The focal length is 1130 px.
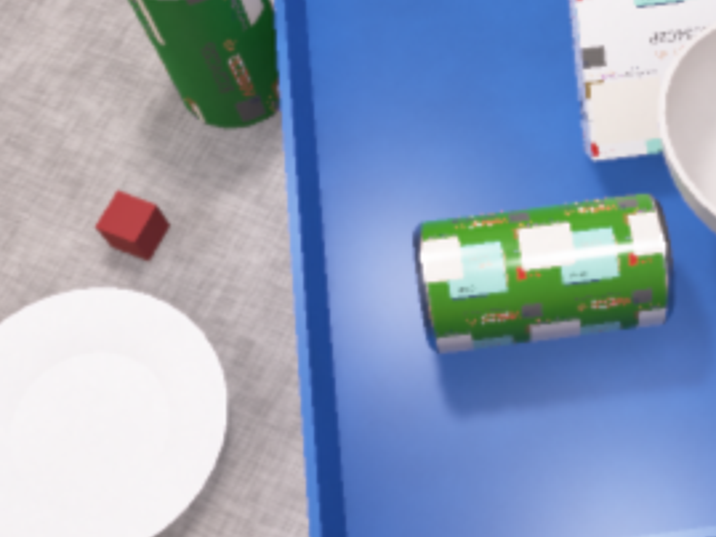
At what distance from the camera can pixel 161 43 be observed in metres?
0.604

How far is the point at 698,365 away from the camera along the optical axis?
22.10 inches

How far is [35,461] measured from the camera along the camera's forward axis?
1.954 ft

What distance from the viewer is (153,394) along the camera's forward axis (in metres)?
0.601

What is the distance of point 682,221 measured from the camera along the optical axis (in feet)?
1.959

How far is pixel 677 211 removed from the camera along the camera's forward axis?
60.0 cm

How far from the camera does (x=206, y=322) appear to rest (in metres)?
0.618

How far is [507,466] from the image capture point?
1.822ft

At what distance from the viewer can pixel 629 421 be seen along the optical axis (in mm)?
555
